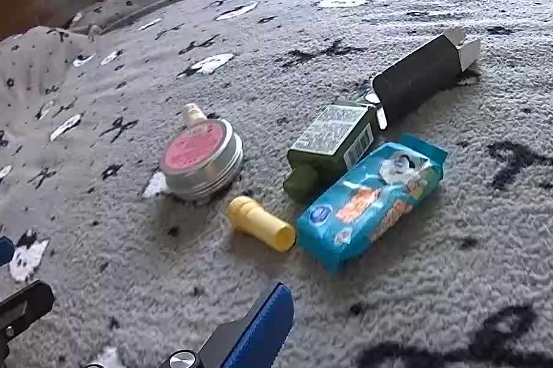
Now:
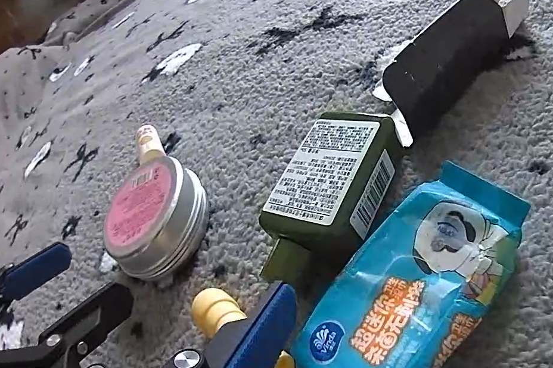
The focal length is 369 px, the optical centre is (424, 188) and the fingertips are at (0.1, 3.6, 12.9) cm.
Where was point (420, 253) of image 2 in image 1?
[382, 175]
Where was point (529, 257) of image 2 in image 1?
[447, 186]
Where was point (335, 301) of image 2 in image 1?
[329, 196]
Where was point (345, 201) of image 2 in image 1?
[342, 145]
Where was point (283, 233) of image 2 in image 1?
[302, 160]
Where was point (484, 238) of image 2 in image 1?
[418, 167]
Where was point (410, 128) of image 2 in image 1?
[387, 117]
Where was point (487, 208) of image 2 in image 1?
[424, 154]
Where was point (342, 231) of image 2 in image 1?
[338, 161]
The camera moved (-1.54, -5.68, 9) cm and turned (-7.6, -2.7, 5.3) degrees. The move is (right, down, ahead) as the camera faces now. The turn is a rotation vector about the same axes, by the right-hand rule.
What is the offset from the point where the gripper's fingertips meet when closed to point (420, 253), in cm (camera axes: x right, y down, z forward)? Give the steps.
In image 1: (382, 175)
Lens distortion: small
With the camera's turn undone = (382, 175) rotated by (7.6, 2.7, -5.3) degrees = (396, 129)
Parallax in y = 129 - 253 = -124 px
Pixels from centre = 129 - 188 = -59 px
Depth = (focal length * move down - pixels from centre * move ahead) / parallax = (369 * (-5.68) - (-59) * 9) / (-124) = (-2095.92 - (-531)) / (-124) = -1564.92 / (-124) = 12.6 cm
Right of the camera = (x - centre x) * depth / focal length = (420 - 424) * 12.6 / 369 = -0.1 cm
Down from the camera = (y - centre y) * depth / focal length = (253 - 188) * 12.6 / 369 = 2.2 cm
From the fingertips = (right, down, depth) - fingertips = (-0.1, 2.2, 12.6) - (0.1, 3.6, 12.9) = (-0.2, -1.4, -0.3) cm
Between the fingers? maybe
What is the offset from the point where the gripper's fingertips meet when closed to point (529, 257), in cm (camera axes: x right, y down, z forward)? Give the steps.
In image 1: (447, 186)
Lens distortion: small
With the camera's turn undone = (447, 186) rotated by (7.6, 2.7, -5.3) degrees = (462, 134)
Parallax in y = 134 - 257 = -123 px
Pixels from centre = 134 - 188 = -54 px
Depth = (focal length * move down - pixels from centre * move ahead) / parallax = (369 * (-5.68) - (-54) * 9) / (-123) = (-2095.92 - (-486)) / (-123) = -1609.92 / (-123) = 13.1 cm
Right of the camera: about 3.9 cm
Down from the camera: about 2.6 cm
From the fingertips = (right, down, depth) - fingertips = (3.9, 2.6, 13.1) - (0.1, 3.6, 12.9) = (3.8, -1.0, 0.2) cm
Between the fingers? maybe
